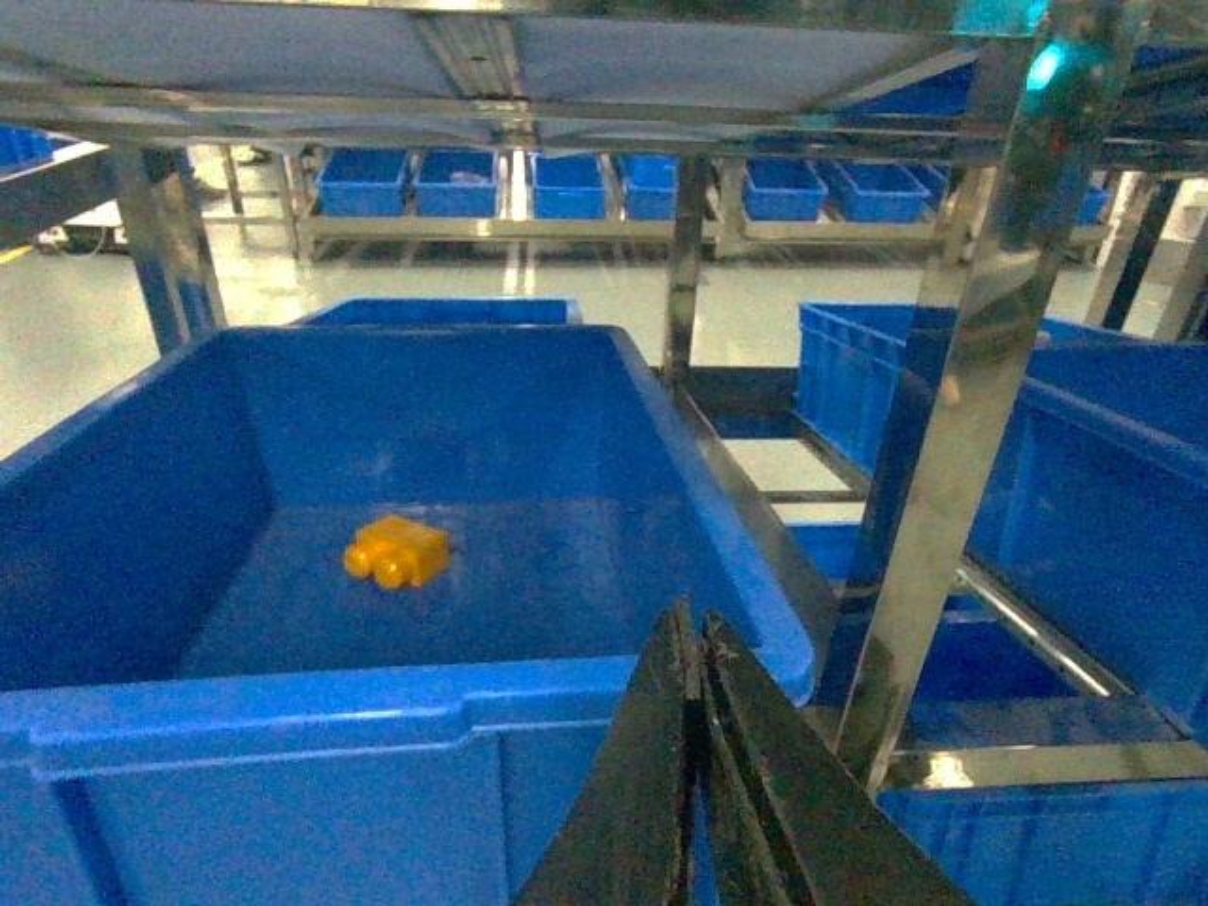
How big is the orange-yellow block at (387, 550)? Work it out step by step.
Physical size ≈ 7.3 cm
Edge pixels: (355, 539), (444, 569)
Apparent size = √((444 − 355)² + (569 − 539)²) = 94 px
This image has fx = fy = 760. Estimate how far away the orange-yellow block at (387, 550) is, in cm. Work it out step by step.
Depth = focal length × physical size ÷ apparent size = 760 × 7.3 ÷ 94 = 59.0 cm
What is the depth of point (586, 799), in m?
0.066
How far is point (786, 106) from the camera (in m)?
0.472
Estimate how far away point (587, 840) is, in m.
0.063
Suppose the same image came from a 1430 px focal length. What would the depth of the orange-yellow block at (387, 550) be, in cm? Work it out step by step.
Depth = focal length × physical size ÷ apparent size = 1430 × 7.3 ÷ 94 = 111.1 cm
